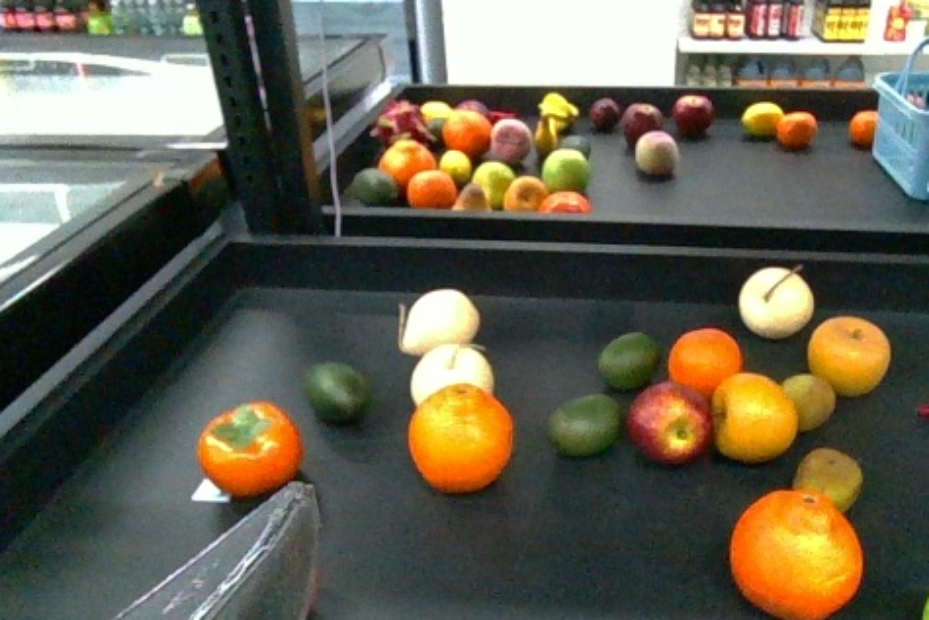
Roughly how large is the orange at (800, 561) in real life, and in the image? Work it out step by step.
Actual size ≈ 9.9 cm
Edge pixels: (748, 509), (844, 606)
Apparent size = √((844 - 748)² + (606 - 509)²) = 136 px
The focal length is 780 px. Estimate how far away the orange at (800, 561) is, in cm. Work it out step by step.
Depth = focal length × actual size / apparent size = 780 × 9.9 / 136 = 56.8 cm
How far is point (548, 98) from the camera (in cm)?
178.2
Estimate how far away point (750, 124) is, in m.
1.73
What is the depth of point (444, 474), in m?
0.71
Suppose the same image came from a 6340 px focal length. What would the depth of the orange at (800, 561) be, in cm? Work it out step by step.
Depth = focal length × actual size / apparent size = 6340 × 9.9 / 136 = 461.5 cm
